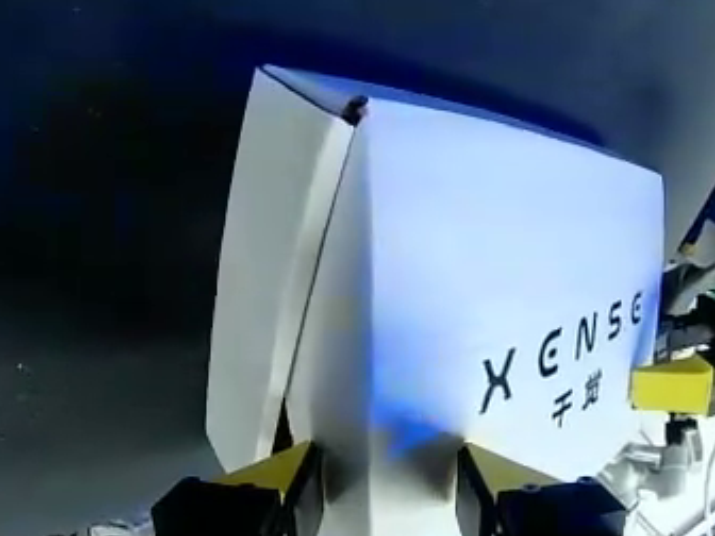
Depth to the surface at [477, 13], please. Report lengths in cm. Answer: Around 12.1 cm
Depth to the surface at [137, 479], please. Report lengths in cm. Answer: Around 16.3 cm
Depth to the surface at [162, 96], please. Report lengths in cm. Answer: Around 9.0 cm
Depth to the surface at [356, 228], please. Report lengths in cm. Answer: Around 7.9 cm
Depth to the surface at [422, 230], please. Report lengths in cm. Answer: Around 8.5 cm
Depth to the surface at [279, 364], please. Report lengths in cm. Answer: Around 10.0 cm
